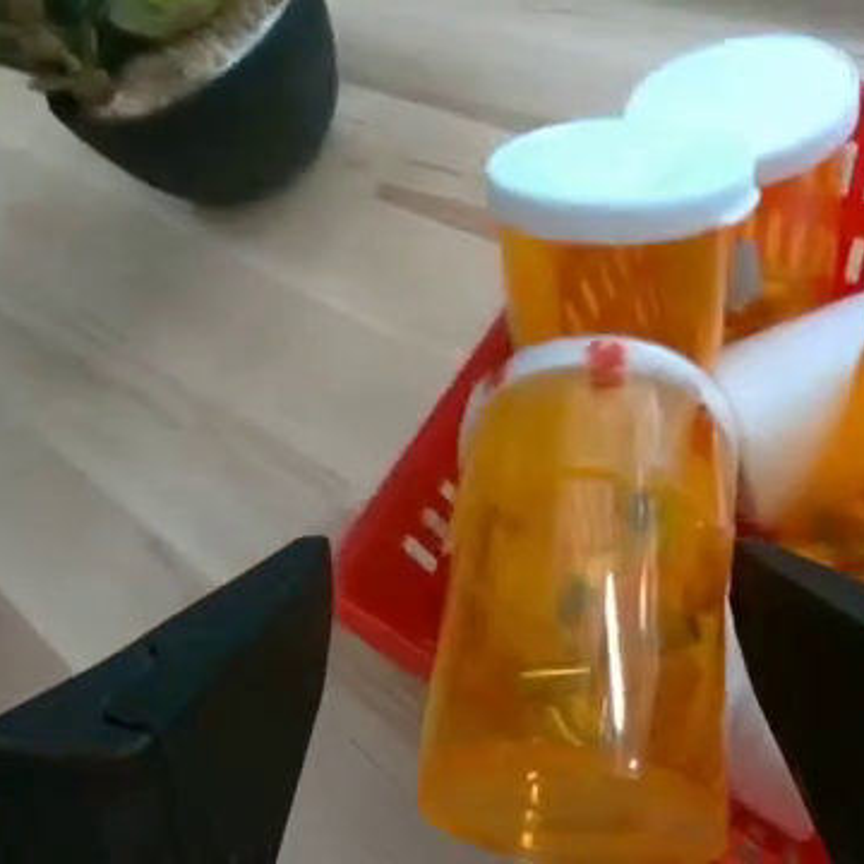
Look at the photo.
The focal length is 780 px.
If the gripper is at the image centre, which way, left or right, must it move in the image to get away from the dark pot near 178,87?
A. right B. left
A.

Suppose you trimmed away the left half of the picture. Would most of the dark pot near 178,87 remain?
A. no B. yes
A.

